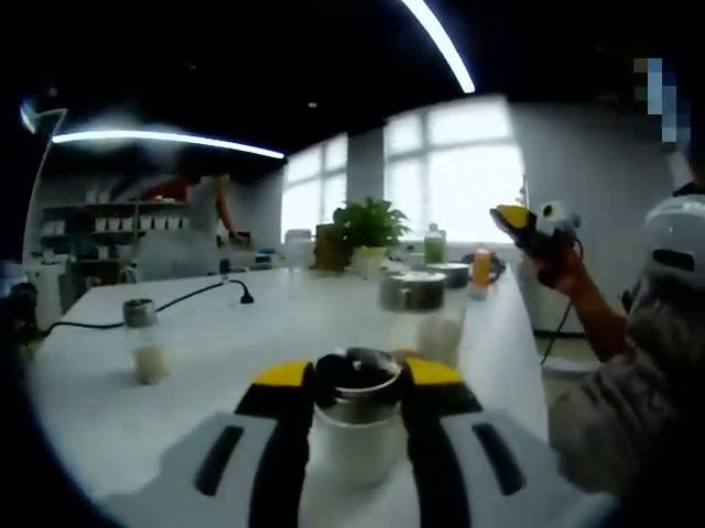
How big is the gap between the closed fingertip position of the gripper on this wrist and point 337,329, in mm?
270

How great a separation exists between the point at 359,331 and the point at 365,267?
622 mm

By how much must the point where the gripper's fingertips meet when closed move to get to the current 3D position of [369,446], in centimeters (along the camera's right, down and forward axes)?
(1.1, 8.8, 0.5)

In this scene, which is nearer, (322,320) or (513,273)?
(322,320)

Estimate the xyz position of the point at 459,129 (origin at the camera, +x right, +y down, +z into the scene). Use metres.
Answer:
(1.186, -1.536, 2.176)

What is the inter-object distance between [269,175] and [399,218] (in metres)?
4.66

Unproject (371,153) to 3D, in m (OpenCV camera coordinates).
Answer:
(0.189, -1.518, 3.004)

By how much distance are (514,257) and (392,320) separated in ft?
7.71

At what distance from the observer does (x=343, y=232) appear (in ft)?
3.58

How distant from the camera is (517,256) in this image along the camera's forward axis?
6.281 feet

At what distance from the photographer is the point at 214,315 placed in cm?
40.6

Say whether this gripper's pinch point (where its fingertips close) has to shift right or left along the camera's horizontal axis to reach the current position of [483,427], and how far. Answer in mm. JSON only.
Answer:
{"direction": "right", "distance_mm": 40}

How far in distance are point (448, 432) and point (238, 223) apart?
560.8 centimetres

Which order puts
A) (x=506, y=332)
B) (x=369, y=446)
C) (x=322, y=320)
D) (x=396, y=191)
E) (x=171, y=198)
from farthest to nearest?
1. (x=171, y=198)
2. (x=396, y=191)
3. (x=322, y=320)
4. (x=506, y=332)
5. (x=369, y=446)

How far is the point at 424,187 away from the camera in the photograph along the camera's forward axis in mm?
2554

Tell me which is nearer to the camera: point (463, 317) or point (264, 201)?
point (463, 317)

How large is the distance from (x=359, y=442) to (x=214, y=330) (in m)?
0.32

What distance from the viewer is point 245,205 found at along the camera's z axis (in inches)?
196.09

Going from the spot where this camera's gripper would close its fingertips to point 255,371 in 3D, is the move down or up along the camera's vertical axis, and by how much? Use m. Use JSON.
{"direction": "down", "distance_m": 0.079}

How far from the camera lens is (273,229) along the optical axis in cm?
458.4

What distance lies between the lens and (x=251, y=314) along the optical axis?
43.9 cm

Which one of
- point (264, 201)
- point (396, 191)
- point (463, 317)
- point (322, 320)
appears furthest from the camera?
point (264, 201)

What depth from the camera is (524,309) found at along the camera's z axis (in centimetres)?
43.2

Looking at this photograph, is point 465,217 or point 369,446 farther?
point 465,217

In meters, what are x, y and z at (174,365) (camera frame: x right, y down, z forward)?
(-0.230, 0.132, 0.195)

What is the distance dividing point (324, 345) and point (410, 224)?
254.7 centimetres

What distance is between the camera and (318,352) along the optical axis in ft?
0.96
